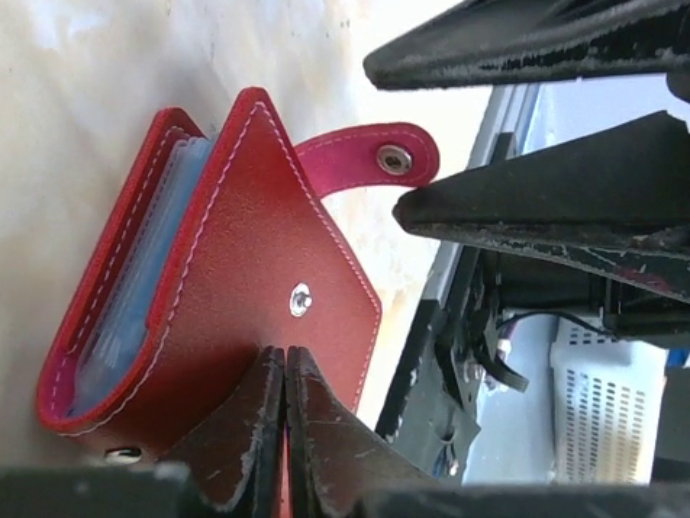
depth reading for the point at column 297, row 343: 15.7 centimetres
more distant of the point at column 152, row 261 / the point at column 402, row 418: the point at column 402, row 418
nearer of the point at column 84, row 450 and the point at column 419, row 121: the point at column 84, row 450
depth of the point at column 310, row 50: 19.6 centimetres
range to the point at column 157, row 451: 11.5 centimetres
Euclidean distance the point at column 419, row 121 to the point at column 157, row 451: 21.8 centimetres
